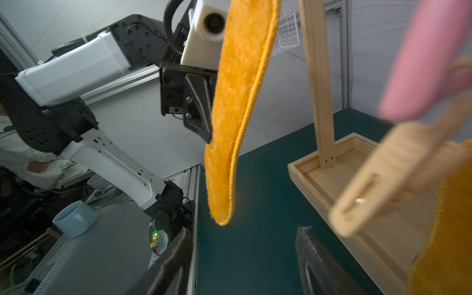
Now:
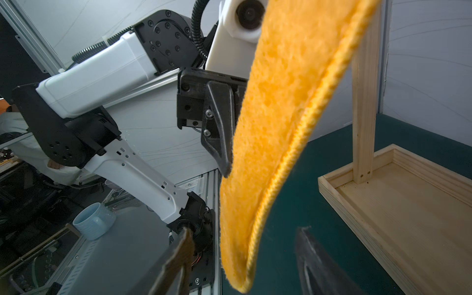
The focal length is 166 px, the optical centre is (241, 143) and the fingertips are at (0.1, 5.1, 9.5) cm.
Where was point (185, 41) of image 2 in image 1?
[155, 40]
